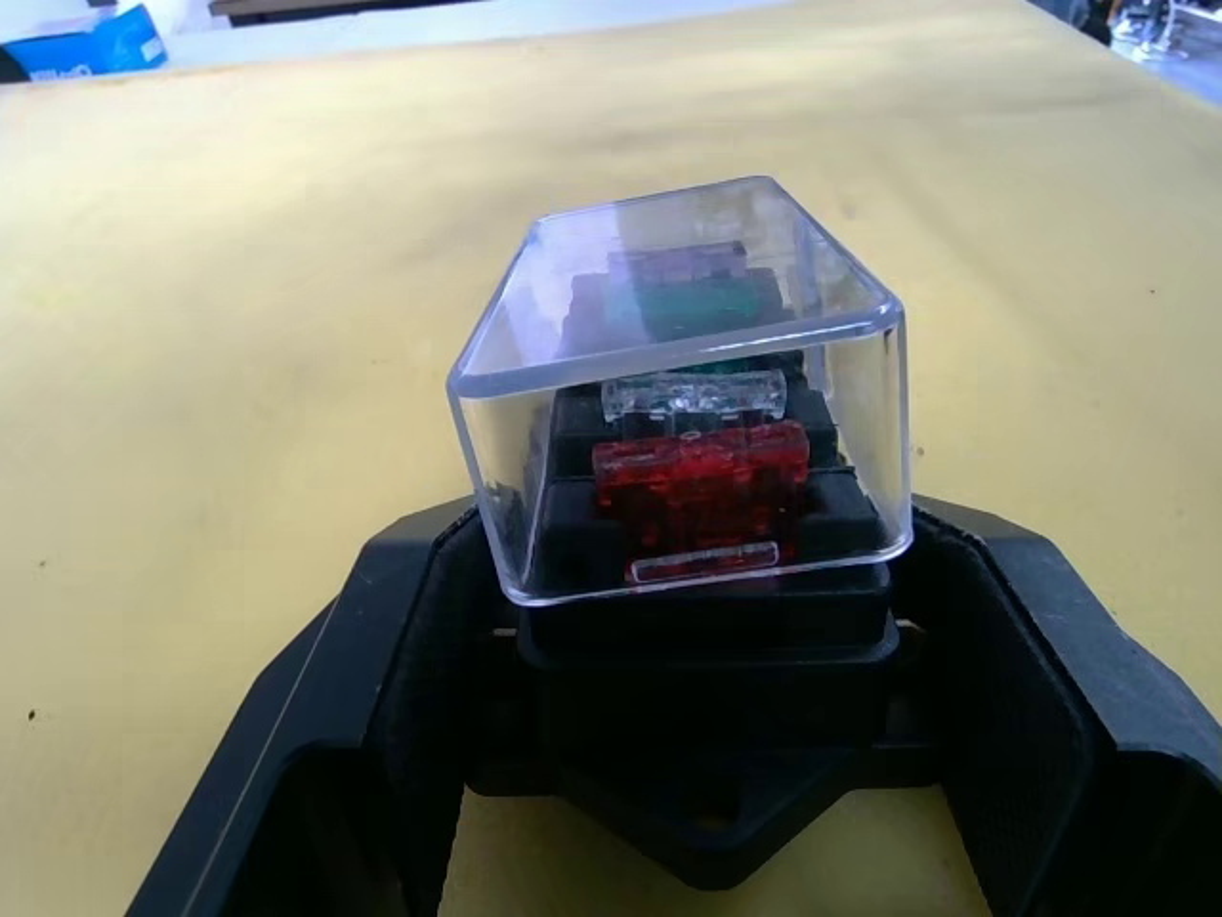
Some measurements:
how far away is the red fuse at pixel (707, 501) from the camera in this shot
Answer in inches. It's roughly 2.9 inches from the lens.
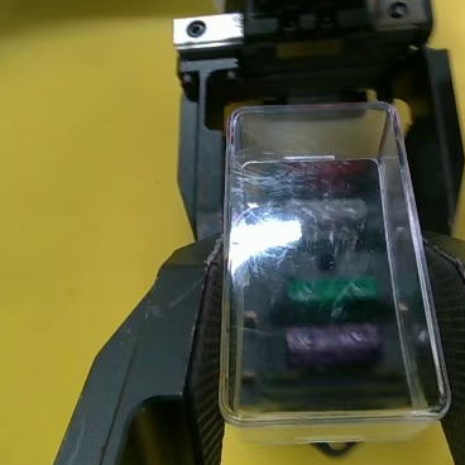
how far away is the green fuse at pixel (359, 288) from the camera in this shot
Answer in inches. It's roughly 3.4 inches from the lens.
